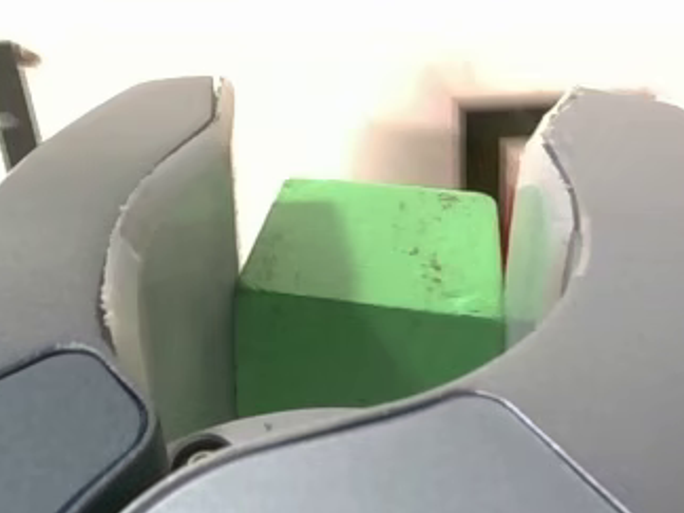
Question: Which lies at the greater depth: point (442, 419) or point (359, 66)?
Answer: Point (359, 66)

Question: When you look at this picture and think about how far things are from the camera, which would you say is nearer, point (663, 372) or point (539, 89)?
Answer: Point (663, 372)

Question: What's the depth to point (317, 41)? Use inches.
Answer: About 12.3 inches

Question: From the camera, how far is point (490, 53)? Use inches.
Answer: About 12.4 inches

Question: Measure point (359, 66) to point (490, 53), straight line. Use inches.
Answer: About 1.9 inches

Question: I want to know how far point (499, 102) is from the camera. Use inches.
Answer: About 12.8 inches

